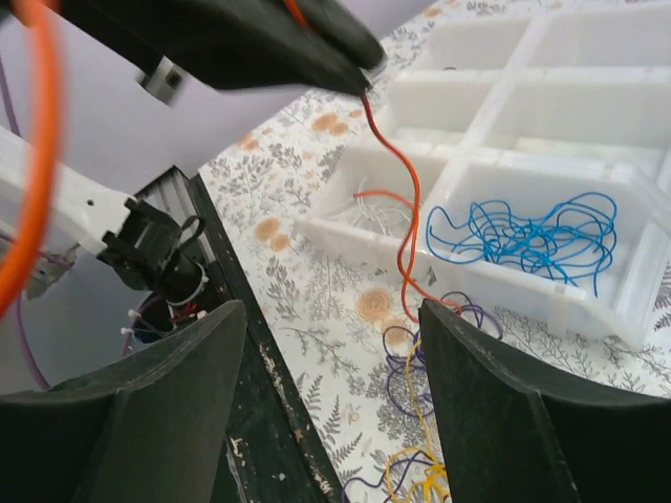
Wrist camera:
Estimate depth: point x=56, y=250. Roughly 29.2 in.
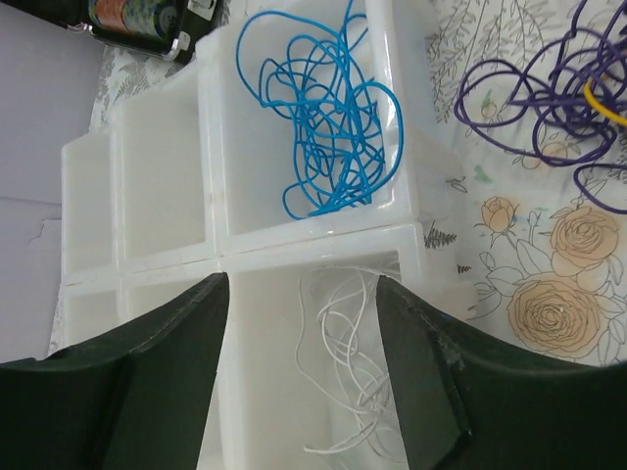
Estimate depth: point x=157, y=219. Roughly 12.6 in.
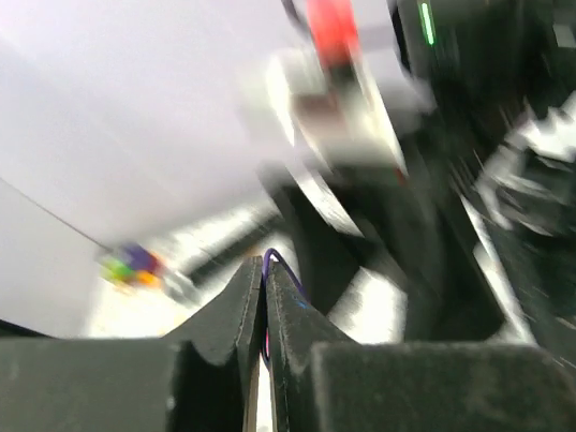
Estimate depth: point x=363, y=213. Roughly 9.2 in.
